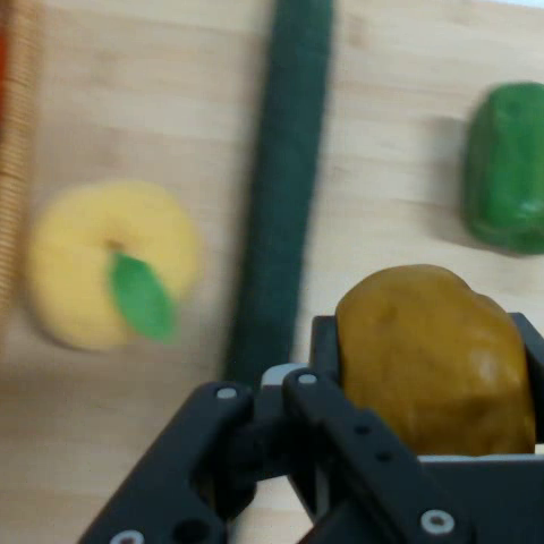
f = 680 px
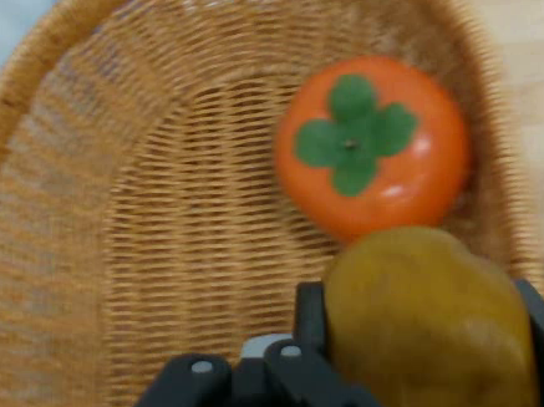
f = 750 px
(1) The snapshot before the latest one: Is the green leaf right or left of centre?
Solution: left
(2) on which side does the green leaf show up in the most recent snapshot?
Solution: right
